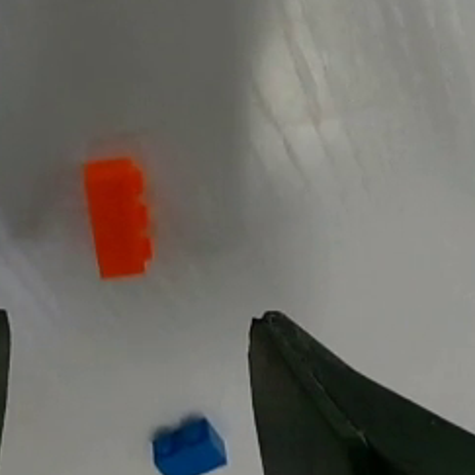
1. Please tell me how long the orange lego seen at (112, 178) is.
2.5cm or so.
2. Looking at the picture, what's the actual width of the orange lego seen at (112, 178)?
About 1.2cm, judging by the image.
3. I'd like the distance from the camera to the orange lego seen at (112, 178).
That's 15.2cm.
